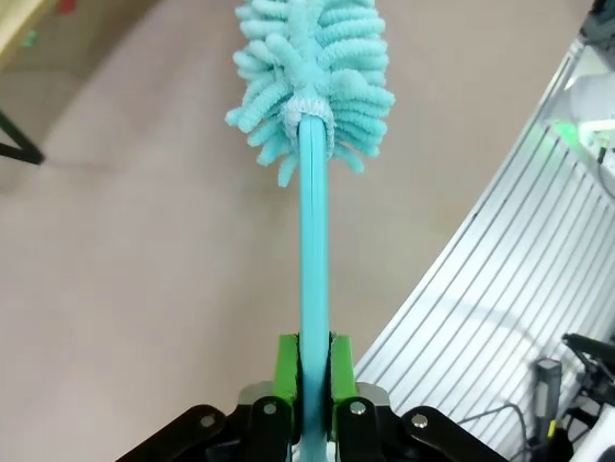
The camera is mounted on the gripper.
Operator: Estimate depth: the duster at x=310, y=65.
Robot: About 13.6 cm
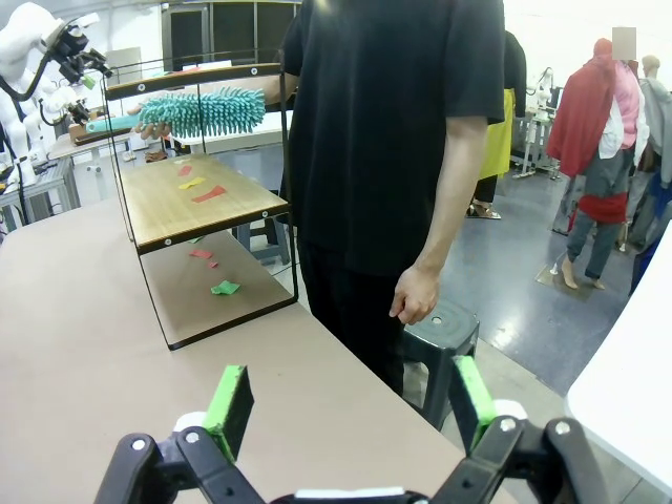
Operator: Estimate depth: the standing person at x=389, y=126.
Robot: About 56.3 cm
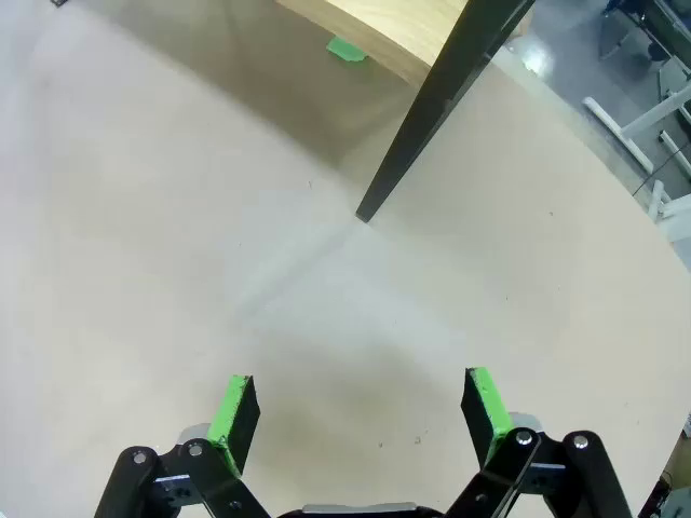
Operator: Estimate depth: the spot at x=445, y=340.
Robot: About 26.4 cm
